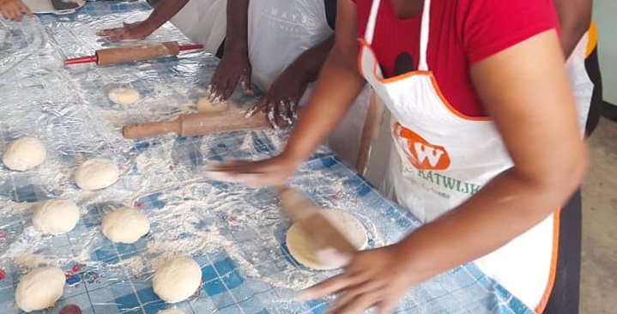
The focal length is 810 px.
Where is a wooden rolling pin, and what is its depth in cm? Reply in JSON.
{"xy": [199, 124], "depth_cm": 162.9}
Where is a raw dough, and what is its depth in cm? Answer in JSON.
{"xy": [309, 248], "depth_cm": 131.7}
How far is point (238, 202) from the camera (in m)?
1.445
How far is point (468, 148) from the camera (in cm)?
129.4
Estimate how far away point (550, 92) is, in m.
1.008
